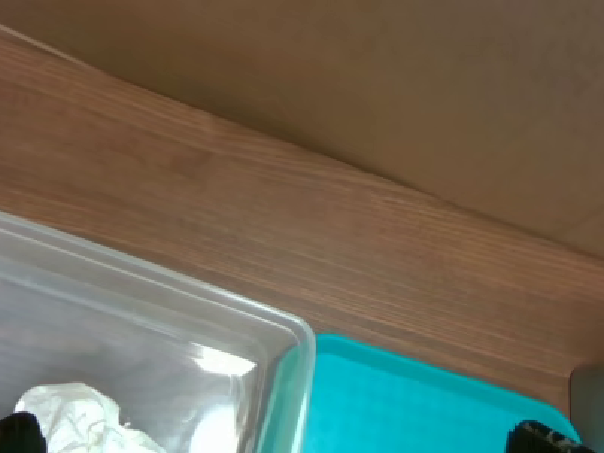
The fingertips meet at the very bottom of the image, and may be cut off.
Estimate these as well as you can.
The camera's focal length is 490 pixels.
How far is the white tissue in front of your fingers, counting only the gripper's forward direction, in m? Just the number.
0.163

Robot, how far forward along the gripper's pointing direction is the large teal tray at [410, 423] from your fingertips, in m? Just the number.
0.253

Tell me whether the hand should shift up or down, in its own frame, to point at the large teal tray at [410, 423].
down

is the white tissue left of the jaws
Yep

